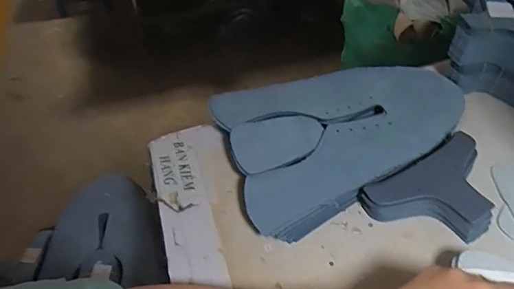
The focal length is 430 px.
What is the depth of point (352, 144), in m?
0.49
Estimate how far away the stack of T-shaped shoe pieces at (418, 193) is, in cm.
44.3
